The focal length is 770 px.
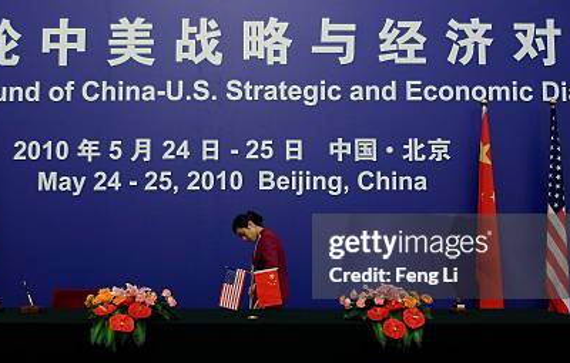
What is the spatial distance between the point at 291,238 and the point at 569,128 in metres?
2.25

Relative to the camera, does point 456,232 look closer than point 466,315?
No

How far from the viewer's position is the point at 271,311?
140 inches

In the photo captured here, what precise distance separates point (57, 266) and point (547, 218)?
360cm

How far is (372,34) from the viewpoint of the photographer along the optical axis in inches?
232

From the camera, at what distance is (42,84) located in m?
5.73

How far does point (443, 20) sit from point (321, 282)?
7.19 ft

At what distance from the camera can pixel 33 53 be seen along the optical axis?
5.74m

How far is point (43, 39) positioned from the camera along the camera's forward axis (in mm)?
5741

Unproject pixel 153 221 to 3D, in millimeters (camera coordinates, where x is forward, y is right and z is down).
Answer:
(5732, -990, 300)

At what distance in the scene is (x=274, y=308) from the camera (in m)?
3.61

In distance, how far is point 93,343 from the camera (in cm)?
301

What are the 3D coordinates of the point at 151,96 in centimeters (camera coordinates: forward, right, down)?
(576, -101, -65)

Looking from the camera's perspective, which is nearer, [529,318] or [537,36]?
[529,318]

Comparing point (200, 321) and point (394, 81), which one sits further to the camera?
point (394, 81)

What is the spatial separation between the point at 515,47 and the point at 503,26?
186mm

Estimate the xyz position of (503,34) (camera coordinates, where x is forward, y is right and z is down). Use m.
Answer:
(5.94, 1.66, -1.12)

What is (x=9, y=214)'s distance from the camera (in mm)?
5674

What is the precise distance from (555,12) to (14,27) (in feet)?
13.5

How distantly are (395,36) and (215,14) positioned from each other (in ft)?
4.51

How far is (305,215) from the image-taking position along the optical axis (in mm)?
5761
